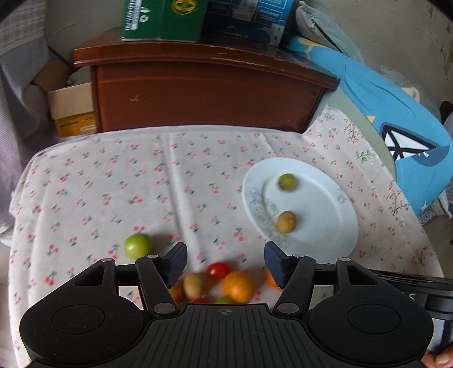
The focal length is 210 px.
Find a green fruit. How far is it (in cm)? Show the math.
Location: (286, 183)
Edges: (280, 175), (294, 189)
Size in pixels = √((294 − 280)² + (189 − 175)²) = 20 px
Real size ≈ 3.2 cm
Distance = focal length × real size / size in pixels = 210 × 3.2 / 20 = 33.6 cm
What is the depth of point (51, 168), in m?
0.25
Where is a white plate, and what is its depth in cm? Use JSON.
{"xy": [340, 226], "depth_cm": 30.2}
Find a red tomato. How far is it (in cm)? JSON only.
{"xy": [218, 269], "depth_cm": 21.0}
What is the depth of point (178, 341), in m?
0.04
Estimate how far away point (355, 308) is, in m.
0.05
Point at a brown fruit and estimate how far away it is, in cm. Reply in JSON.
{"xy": [286, 221], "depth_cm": 26.6}
